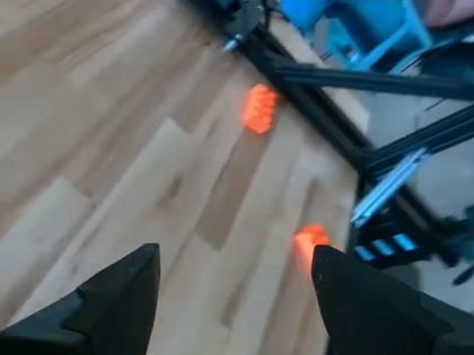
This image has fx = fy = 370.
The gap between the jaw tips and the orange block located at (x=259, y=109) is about 41 centimetres.
